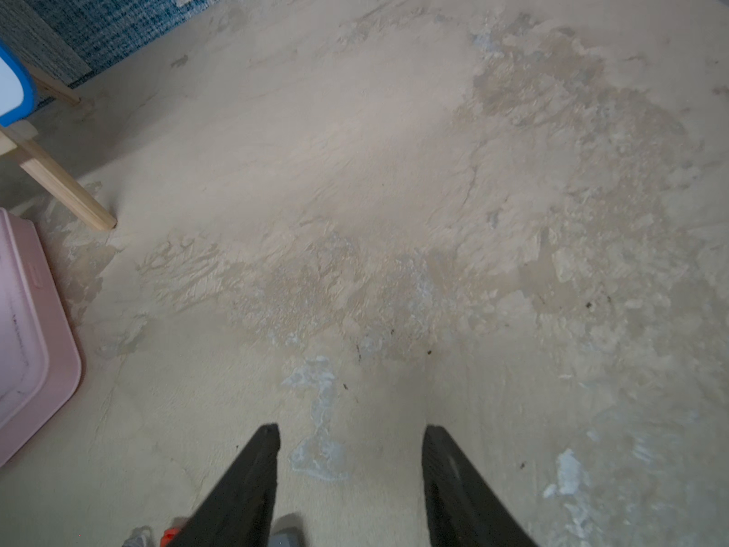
Could you tell me how far apart pixel (608,503) and pixel (385,43) really are? Give it in cm. Digits only. Answer: 30.8
Tell me the distance between pixel (658,46) and pixel (459,278). Give it in cm. Digits only. Answer: 18.8
Find the real distance, not the image one, between pixel (208,512) and pixel (108,243). Give it in cm. Digits only. Answer: 28.0
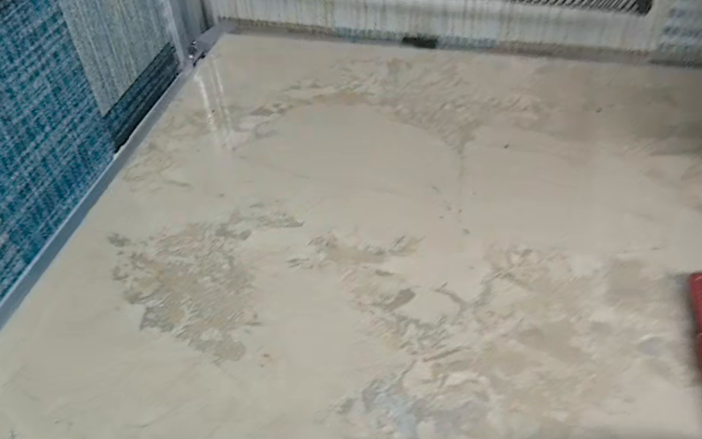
Could you tell me how far apart pixel (228,72) and pixel (686,203) really are? Give it in cm. Digits only. Answer: 38.9
Tell me the distance between pixel (681,275) and pixel (311,60). Give it in cm. Digits only. Answer: 35.5
Find the real distance, not the image one, between pixel (181,13) and pixel (471,332). Give it in cm. Digits only. Answer: 43.5
